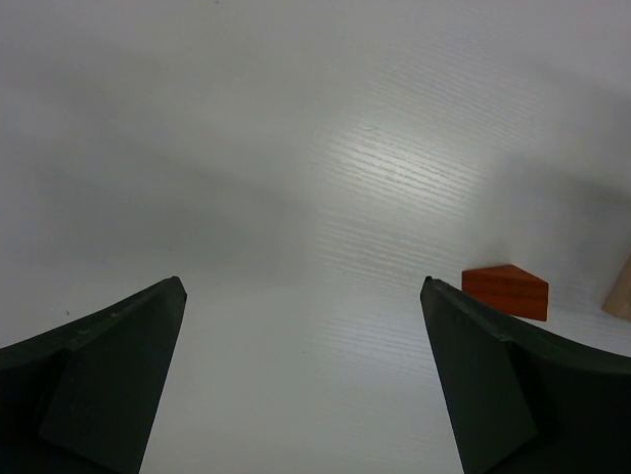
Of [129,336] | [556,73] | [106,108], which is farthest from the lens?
[556,73]

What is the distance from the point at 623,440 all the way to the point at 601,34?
31.5cm

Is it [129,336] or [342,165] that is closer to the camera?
[129,336]

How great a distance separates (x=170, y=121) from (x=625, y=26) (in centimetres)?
31.6

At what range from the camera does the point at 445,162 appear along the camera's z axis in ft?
0.93

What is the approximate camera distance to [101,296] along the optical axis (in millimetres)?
279

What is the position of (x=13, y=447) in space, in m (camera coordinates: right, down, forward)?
(-0.051, 0.035, 0.067)

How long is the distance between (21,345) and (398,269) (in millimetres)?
246

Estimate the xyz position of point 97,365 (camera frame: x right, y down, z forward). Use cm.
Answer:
(-4.9, 2.9, 9.0)

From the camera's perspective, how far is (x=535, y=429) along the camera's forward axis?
7.2 cm

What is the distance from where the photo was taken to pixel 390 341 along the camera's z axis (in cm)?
31.1

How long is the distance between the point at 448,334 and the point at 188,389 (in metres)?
0.24

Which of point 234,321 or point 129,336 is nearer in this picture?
point 129,336

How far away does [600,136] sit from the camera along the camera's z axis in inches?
11.42

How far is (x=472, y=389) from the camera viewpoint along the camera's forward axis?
0.330 feet

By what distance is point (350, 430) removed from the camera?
1.072ft

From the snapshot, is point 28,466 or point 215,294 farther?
point 215,294

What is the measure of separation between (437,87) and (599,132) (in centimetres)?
13.0

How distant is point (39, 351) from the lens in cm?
8.1

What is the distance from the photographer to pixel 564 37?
27.1 cm

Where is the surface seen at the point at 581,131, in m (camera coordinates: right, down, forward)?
(0.194, -0.077, 0.288)

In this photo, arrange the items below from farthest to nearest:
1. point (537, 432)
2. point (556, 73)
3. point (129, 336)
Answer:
point (556, 73) → point (129, 336) → point (537, 432)

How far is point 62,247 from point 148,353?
0.20 metres
